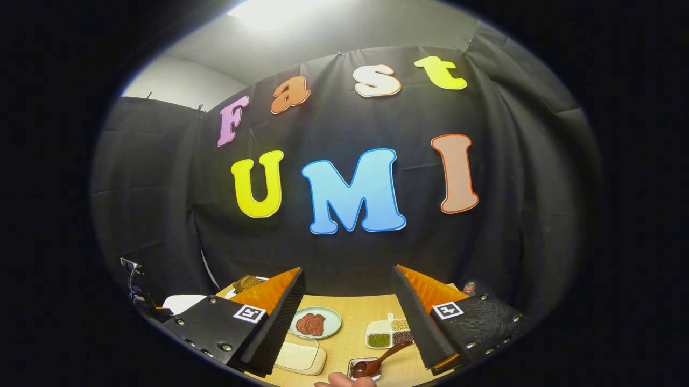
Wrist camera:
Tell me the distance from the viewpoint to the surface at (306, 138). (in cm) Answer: 61.0 cm
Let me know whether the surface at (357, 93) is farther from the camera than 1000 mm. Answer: No
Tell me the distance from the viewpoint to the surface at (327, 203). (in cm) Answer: 58.9 cm
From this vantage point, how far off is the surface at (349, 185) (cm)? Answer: 56.6 cm
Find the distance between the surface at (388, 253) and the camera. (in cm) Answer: 54.7 cm
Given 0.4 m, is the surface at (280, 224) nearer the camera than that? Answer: No
